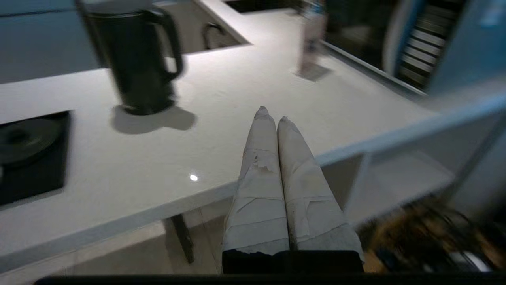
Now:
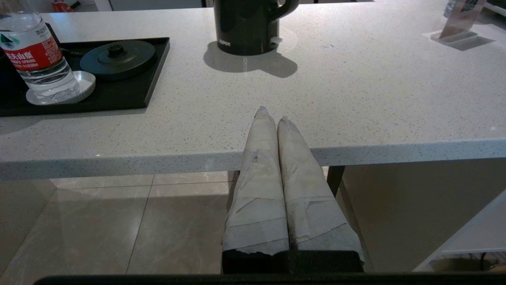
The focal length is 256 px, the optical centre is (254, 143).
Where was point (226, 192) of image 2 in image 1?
[162, 232]
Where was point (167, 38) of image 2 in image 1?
[68, 112]
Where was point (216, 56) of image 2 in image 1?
[123, 120]
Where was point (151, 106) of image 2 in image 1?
[69, 183]
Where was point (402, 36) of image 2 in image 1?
[274, 74]
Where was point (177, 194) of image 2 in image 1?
[109, 250]
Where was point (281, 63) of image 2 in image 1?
[182, 117]
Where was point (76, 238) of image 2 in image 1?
out of view
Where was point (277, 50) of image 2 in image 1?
[177, 105]
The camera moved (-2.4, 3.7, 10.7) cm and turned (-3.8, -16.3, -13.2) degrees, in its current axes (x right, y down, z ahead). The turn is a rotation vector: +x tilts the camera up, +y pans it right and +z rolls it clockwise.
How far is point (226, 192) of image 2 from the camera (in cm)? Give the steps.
Match in image 1: (162, 232)
Lens distortion: small
Without the rotation = (162, 232) rotated by (3.8, 16.3, 13.2) degrees = (225, 195)
Shift in y = 195 - 192 = 3 px, too small to triangulate
Depth by eye ≈ 127.1 cm
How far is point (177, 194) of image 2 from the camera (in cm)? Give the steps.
Match in image 1: (109, 250)
Lens distortion: small
Without the rotation = (109, 250) rotated by (3.8, 16.3, 13.2) degrees = (180, 197)
Shift in x = 180 - 177 = 3 px, too small to triangulate
Depth by eye ≈ 125.6 cm
